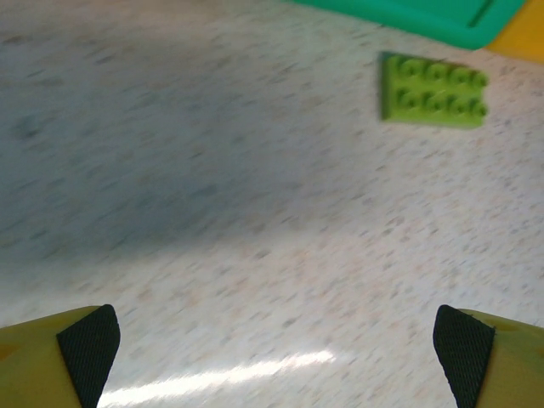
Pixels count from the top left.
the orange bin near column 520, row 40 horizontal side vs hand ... right
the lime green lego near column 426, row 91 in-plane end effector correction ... right by 77 millimetres and up by 47 millimetres
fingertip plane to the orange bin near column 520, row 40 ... 107 millimetres
